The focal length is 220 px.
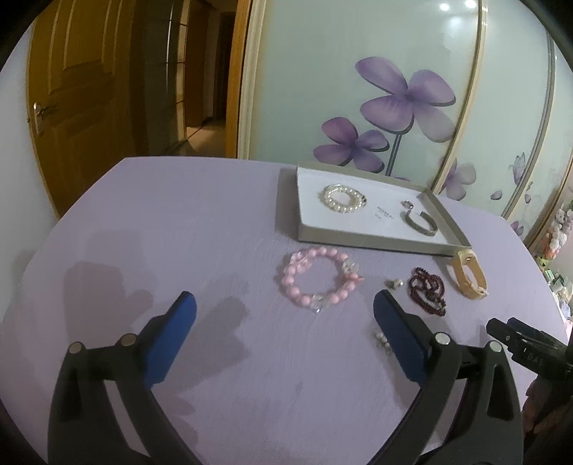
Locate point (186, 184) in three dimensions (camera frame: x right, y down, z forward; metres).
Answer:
(-0.163, -0.082, 0.331)

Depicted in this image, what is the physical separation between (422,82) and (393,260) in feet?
2.301

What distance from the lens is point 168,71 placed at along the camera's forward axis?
1526 mm

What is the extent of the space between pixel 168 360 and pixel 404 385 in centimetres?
19.2

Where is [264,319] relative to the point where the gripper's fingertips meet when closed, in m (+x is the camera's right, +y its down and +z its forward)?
(-0.019, 0.042, 0.055)

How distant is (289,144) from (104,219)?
2.044 feet

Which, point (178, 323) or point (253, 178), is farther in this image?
point (253, 178)

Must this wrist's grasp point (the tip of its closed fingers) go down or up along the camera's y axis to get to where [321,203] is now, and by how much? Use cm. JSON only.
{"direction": "up", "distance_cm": 8.0}

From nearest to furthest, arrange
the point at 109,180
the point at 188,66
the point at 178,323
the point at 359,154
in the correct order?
the point at 178,323 < the point at 109,180 < the point at 359,154 < the point at 188,66

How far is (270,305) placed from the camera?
0.197 m

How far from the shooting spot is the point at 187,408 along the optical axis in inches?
4.48

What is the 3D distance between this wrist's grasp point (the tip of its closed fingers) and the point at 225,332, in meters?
0.082

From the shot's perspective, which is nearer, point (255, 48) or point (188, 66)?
point (255, 48)

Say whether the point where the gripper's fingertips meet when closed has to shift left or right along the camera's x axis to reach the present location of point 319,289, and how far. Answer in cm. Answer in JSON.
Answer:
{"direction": "right", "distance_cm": 3.5}

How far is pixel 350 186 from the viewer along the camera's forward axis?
0.389 m

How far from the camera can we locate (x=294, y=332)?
7.06 inches

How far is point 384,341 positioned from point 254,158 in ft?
2.360

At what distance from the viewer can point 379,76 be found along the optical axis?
531 mm

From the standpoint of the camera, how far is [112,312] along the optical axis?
0.509ft

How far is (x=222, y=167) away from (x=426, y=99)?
73.7cm

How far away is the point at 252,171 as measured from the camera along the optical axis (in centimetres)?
38.4

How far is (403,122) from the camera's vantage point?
0.631m

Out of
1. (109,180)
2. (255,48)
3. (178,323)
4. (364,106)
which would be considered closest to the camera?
(178,323)

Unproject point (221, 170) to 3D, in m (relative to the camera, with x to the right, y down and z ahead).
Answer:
(-0.115, -0.114, 0.375)

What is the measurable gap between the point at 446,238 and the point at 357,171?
0.693 feet

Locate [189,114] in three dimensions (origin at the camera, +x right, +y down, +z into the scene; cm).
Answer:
(-138.7, -171.9, 262.2)
